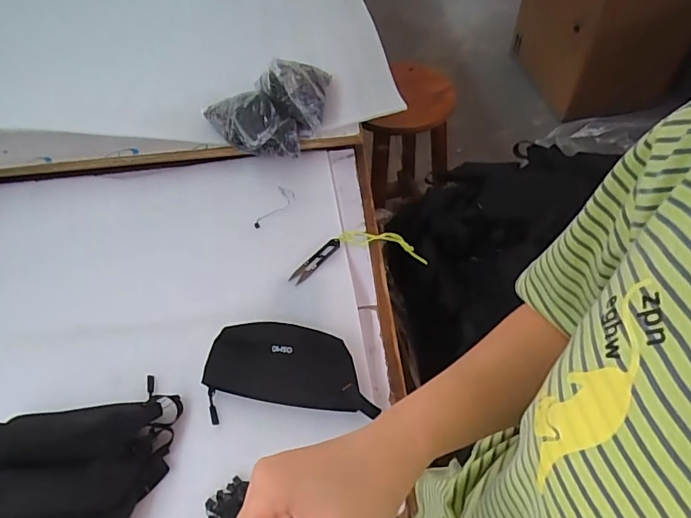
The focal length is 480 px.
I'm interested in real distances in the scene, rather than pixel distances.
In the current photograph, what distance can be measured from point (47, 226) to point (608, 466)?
821 millimetres

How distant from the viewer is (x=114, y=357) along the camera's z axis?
2.101 feet

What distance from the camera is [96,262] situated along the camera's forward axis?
72.7 centimetres

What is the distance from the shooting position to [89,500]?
480 millimetres

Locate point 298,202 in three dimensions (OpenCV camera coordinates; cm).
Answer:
(-7.8, -9.3, 79.2)

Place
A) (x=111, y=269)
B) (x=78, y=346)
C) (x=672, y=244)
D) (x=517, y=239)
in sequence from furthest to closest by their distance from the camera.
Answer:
(x=517, y=239)
(x=111, y=269)
(x=78, y=346)
(x=672, y=244)

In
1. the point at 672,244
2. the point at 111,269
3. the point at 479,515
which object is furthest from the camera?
the point at 111,269

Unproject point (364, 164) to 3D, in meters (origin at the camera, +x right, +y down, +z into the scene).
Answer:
(0.033, -0.173, 0.898)

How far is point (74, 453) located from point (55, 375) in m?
0.181

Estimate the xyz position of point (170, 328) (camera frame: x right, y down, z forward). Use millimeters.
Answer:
(-242, 96, 654)

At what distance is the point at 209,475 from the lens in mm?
543

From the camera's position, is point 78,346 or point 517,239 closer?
point 78,346

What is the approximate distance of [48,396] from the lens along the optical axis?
23.97 inches

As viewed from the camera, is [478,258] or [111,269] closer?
[111,269]

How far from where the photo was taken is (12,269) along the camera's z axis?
2.387 ft

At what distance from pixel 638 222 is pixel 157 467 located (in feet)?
1.736

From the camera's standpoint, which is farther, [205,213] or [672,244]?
[205,213]

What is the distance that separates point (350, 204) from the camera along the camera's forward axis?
0.813m

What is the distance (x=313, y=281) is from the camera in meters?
0.690

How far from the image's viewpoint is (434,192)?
1.030 m

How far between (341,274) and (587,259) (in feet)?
1.392

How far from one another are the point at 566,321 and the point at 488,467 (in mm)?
127

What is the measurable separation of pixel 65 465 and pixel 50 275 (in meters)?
0.340
